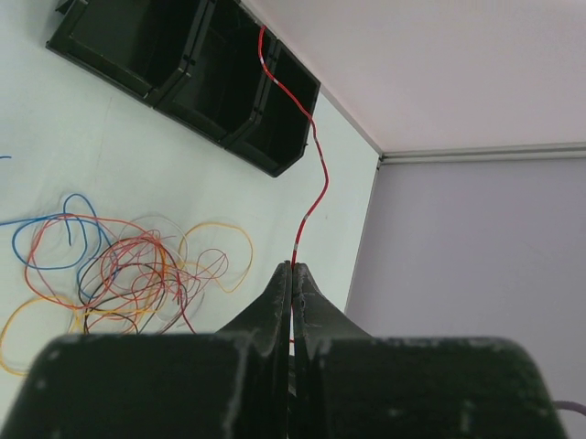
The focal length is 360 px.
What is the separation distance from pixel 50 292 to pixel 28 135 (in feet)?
0.565

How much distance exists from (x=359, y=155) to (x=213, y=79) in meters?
0.477

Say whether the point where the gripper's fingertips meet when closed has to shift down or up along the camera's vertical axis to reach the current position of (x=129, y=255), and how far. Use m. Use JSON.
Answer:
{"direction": "down", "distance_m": 0.026}

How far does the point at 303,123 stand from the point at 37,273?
17.31 inches

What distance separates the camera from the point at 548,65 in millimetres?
588

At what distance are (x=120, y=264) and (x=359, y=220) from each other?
0.629 meters

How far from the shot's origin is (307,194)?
75.6cm

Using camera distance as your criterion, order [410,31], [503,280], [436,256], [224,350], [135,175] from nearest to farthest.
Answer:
[224,350]
[135,175]
[410,31]
[503,280]
[436,256]

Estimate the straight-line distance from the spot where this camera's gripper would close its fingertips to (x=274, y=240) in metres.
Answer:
0.537

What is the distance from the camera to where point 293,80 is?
0.626 metres

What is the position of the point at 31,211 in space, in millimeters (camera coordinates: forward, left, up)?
(380, 284, 11)

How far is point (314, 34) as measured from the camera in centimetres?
65.2

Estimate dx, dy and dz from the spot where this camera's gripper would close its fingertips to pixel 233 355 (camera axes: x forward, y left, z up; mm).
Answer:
(-116, 4, 5)

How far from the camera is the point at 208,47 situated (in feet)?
1.743

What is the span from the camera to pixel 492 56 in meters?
0.597

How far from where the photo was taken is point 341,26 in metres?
0.615

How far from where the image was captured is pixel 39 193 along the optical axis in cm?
38.4

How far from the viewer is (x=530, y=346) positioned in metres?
0.732

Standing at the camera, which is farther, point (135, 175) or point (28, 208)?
point (135, 175)

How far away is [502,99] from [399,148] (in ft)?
1.095

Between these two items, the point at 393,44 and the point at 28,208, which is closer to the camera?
the point at 28,208

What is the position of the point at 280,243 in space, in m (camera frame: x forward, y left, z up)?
(0.700, 0.031, -0.042)

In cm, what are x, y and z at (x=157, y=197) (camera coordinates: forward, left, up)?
(49.1, 19.1, 3.5)

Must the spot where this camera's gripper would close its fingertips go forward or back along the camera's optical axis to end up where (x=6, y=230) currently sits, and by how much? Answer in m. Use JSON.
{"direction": "forward", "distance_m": 0.215}

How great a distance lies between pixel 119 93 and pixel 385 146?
75.6cm

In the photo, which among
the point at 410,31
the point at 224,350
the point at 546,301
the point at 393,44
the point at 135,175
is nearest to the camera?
the point at 224,350

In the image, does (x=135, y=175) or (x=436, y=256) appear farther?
(x=436, y=256)
